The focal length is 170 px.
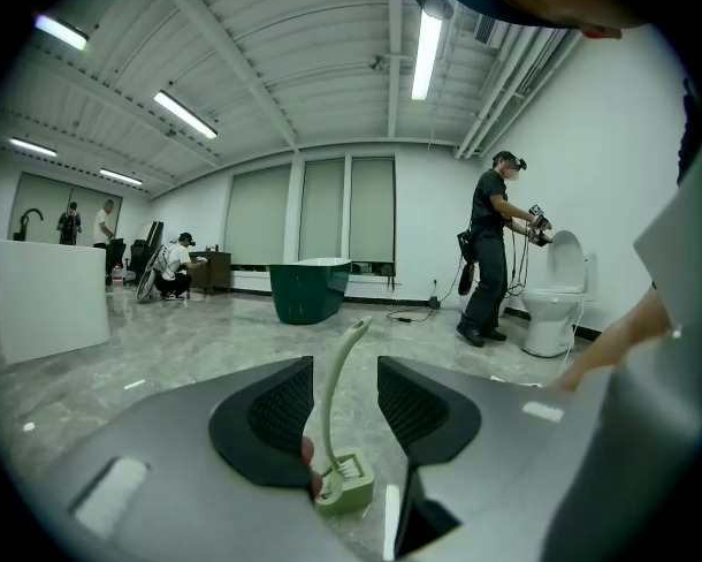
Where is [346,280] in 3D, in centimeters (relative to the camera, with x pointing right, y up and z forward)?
(-4.7, 0.7, 204.4)

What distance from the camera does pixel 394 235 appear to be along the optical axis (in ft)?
8.797

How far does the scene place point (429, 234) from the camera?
8.090 ft

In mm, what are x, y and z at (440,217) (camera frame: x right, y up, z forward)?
(1392, 989, 2425)

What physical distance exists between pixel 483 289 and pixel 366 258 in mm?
1899

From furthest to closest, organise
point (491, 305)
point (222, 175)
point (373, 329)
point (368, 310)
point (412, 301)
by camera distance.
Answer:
1. point (222, 175)
2. point (412, 301)
3. point (368, 310)
4. point (373, 329)
5. point (491, 305)

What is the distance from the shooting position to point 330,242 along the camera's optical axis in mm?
2797

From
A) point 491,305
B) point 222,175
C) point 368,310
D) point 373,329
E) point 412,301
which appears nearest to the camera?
point 491,305

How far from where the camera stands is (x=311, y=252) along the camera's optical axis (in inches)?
112.01

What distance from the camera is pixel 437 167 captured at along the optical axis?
2.381 meters

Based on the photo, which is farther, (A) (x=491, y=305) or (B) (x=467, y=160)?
(B) (x=467, y=160)

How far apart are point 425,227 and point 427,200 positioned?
44.2 centimetres

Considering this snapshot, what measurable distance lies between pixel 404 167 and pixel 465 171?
41.98 inches

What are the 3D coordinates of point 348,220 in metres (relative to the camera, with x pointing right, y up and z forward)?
(-0.045, 0.976, 2.686)

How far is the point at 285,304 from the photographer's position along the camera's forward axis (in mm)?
1363

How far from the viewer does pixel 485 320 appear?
1.040 metres

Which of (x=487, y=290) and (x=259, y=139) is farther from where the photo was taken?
(x=259, y=139)

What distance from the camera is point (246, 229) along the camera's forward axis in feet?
9.739

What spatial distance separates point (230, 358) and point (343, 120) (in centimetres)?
326.2

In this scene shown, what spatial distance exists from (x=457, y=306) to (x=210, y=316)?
3.134 m

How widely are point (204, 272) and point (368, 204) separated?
304.2cm

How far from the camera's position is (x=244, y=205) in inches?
116.56
